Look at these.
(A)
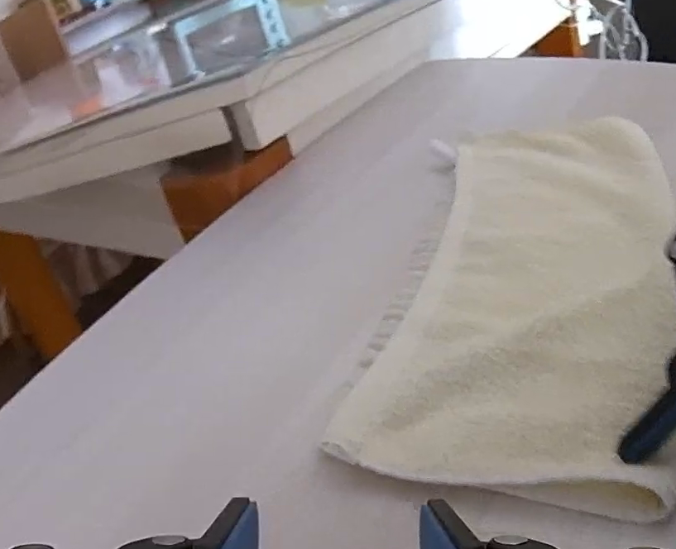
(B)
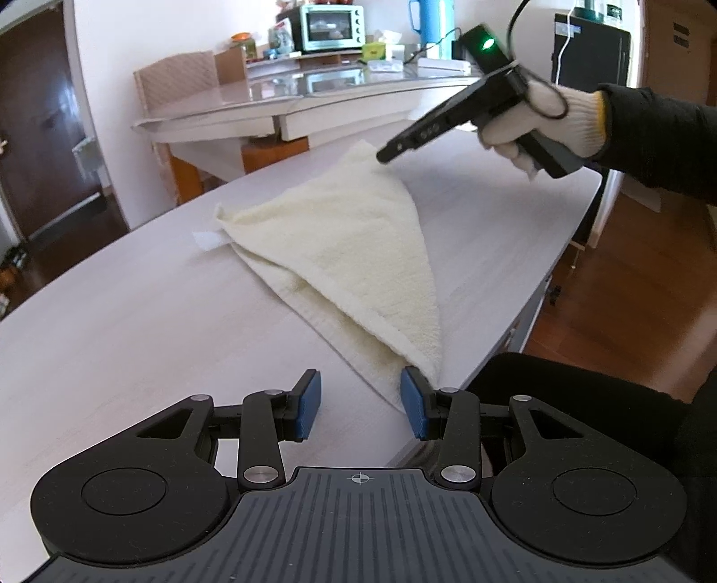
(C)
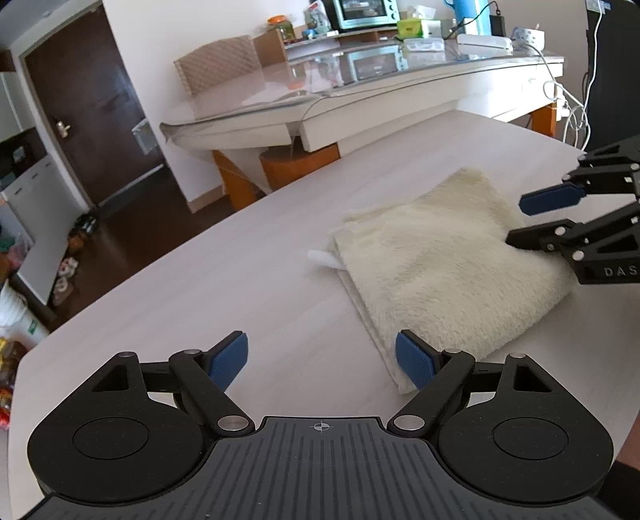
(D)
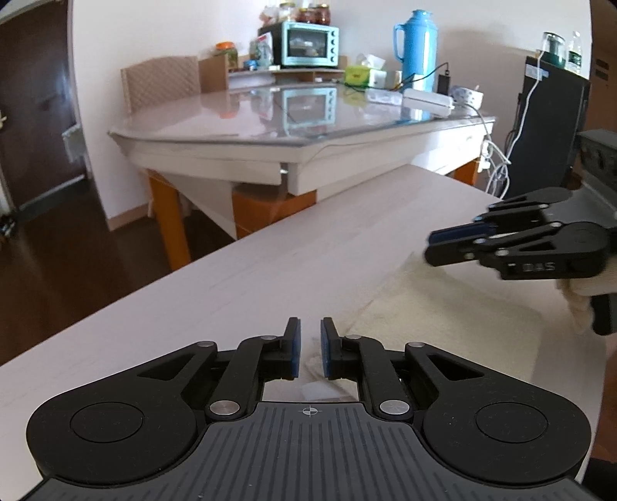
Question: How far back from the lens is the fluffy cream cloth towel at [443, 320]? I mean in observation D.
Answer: Relative to the camera, the fluffy cream cloth towel at [443, 320] sits at a depth of 21.2 centimetres.

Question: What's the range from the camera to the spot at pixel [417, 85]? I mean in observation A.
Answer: The scene depth at the spot at pixel [417, 85] is 59.3 centimetres.

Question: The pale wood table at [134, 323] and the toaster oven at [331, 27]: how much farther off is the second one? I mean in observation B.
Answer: Subtracting the depth of the pale wood table at [134, 323] from that of the toaster oven at [331, 27] gives 125.7 centimetres.

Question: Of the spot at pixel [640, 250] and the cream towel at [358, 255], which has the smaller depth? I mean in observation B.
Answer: Of the two, the spot at pixel [640, 250] and the cream towel at [358, 255], the one nearest the camera is the cream towel at [358, 255].

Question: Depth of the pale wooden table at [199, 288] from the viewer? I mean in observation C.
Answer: In camera coordinates, the pale wooden table at [199, 288] has a depth of 24.9 centimetres.

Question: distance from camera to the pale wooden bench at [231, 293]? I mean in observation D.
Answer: The scene depth at the pale wooden bench at [231, 293] is 24.1 centimetres.

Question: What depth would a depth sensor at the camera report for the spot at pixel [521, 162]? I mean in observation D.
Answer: In camera coordinates, the spot at pixel [521, 162] has a depth of 85.3 centimetres.

